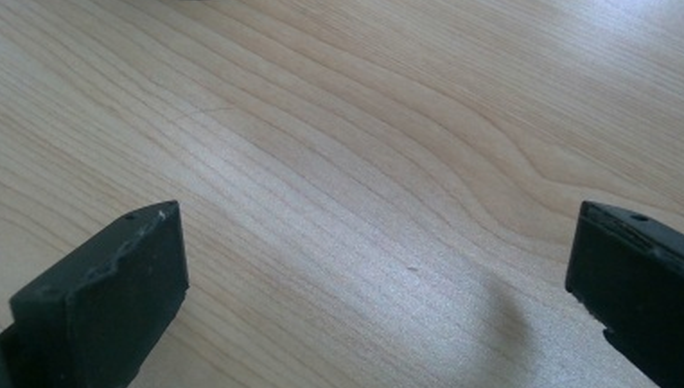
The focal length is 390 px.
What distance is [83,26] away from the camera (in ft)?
0.55

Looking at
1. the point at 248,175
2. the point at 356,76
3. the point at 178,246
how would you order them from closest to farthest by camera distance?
the point at 178,246
the point at 248,175
the point at 356,76

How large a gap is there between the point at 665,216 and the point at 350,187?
0.10 meters

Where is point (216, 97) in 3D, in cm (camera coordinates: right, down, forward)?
(-4.8, -3.7, 14.8)

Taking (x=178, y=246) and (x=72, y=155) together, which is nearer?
(x=178, y=246)

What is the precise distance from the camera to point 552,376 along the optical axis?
10.4 centimetres

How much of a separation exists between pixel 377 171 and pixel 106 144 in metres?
0.10

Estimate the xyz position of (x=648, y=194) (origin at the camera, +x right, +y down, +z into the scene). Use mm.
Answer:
(102, 0, 129)

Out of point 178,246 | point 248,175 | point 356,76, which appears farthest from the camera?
point 356,76

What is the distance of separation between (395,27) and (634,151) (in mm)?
102

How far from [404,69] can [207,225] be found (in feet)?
0.31

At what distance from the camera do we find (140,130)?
0.14 metres

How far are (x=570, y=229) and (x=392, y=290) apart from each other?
0.200ft

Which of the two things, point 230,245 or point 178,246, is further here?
point 230,245

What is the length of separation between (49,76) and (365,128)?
0.13 m

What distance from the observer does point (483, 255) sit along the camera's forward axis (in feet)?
0.39

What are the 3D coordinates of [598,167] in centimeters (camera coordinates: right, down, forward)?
(8.9, -0.9, 13.4)

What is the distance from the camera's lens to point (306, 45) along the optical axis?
16.1cm

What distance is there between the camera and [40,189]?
5.11 inches

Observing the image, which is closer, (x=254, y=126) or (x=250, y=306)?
(x=250, y=306)

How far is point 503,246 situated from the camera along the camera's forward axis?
121mm

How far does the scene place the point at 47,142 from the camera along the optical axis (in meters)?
0.14

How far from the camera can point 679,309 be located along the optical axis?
0.06m
